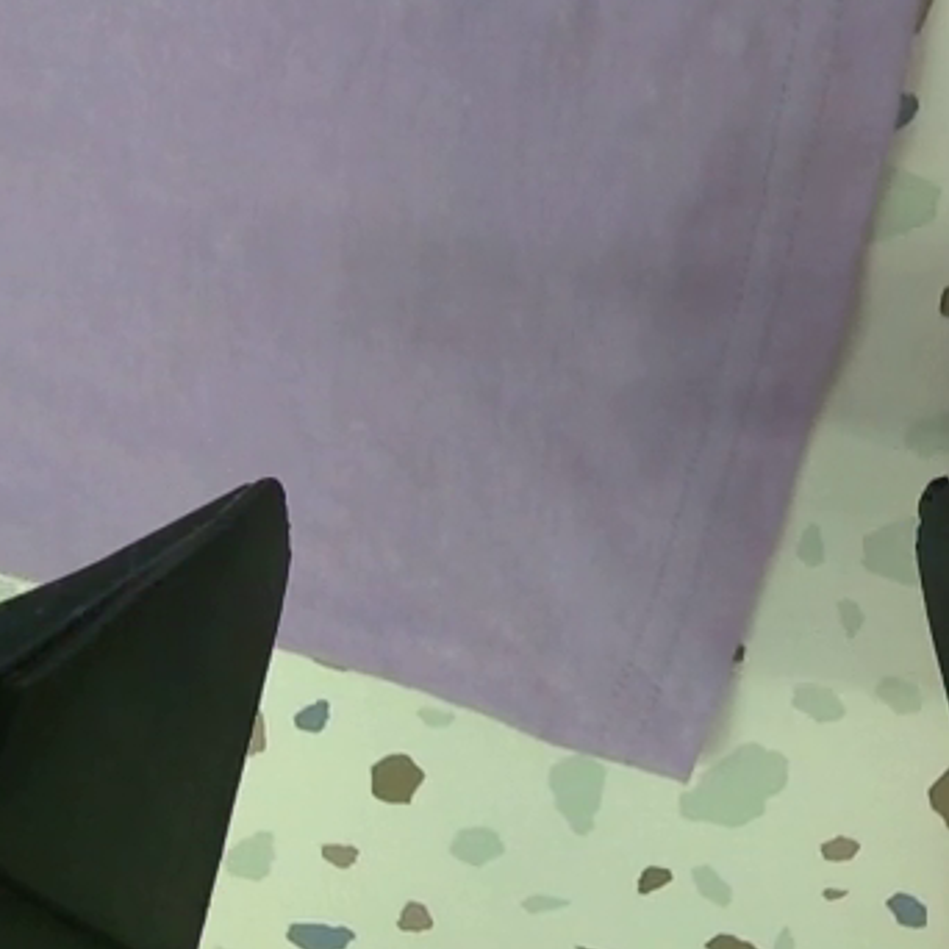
Where is the lavender cloth located at x=356, y=98 left-right relative to the gripper fingers, and how far? Tell me briefly.
Answer: 4.6 centimetres left.
Is the lavender cloth located at x=356, y=98 still farther away than 20 centimetres along the line the tool tip is pointing?
Answer: no
